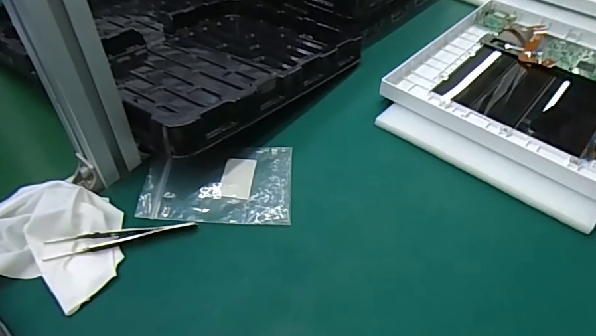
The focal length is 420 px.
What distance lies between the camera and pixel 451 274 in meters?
0.32

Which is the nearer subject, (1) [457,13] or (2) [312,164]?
(2) [312,164]

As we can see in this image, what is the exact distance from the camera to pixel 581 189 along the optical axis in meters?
0.38

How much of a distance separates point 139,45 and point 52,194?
265 millimetres

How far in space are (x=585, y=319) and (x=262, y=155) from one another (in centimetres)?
29.4

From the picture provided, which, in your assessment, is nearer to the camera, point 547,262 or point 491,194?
point 547,262

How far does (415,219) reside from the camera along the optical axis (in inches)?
14.41

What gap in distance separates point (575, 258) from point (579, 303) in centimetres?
4.5

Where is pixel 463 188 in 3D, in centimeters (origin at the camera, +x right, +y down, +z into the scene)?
(15.6, 1.9, 39.3)

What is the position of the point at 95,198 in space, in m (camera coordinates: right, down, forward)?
(-0.174, 0.027, 0.358)

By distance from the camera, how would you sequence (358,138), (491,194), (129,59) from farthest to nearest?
(129,59) > (358,138) > (491,194)

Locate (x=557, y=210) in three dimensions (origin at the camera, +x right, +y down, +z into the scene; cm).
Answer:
(22.9, 3.8, 36.8)

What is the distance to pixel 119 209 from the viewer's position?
35.9 cm

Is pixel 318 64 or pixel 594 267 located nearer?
pixel 594 267

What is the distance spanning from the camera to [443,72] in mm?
510

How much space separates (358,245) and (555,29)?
472mm

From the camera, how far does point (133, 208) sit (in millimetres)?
359

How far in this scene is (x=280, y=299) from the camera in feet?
1.02

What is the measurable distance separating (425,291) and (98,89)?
0.30m

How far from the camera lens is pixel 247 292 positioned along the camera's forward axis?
12.40 inches

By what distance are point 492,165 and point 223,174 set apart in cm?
25.9

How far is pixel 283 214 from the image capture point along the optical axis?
36.6 cm

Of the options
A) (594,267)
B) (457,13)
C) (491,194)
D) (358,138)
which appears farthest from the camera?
(457,13)
